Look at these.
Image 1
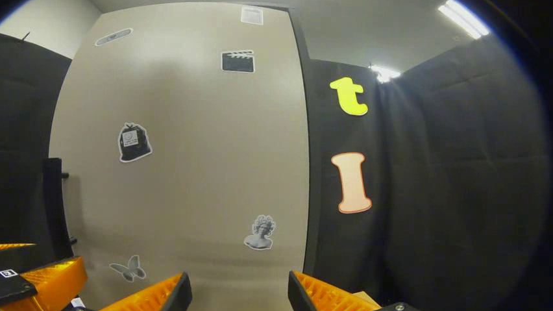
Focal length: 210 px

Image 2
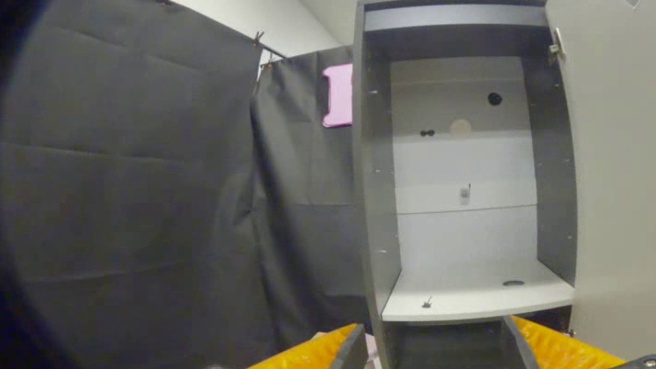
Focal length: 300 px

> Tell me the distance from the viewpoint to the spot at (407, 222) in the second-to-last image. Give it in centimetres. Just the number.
74.2
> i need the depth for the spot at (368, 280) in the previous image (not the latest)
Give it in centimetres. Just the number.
73.2
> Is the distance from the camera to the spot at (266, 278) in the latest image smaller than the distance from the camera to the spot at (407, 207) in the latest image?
no
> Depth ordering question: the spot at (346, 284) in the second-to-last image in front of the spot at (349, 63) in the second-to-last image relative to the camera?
yes
